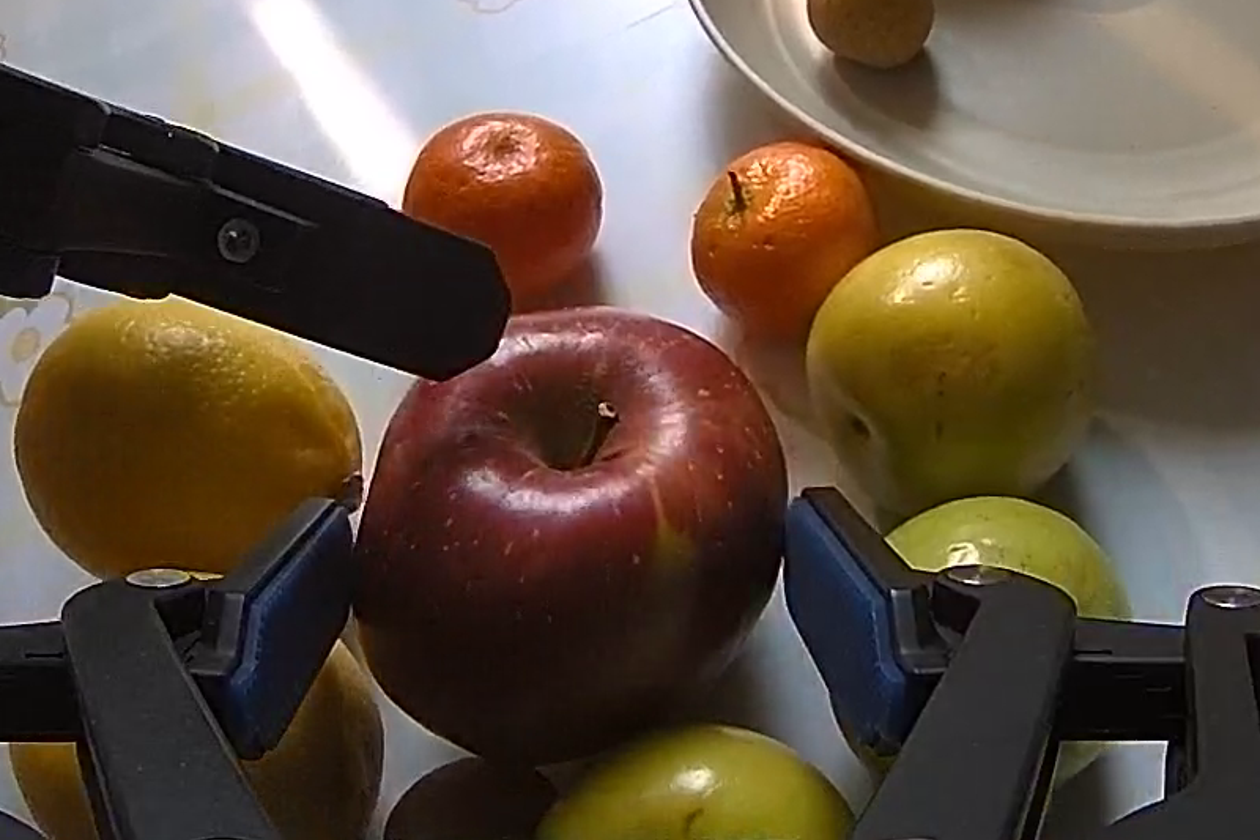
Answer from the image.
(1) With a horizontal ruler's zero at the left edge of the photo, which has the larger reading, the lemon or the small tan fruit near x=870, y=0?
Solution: the small tan fruit
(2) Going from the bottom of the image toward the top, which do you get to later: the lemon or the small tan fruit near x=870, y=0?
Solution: the small tan fruit
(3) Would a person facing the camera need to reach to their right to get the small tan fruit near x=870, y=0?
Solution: no
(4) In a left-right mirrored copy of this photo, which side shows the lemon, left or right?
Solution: right
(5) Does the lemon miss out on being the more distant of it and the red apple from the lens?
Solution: no
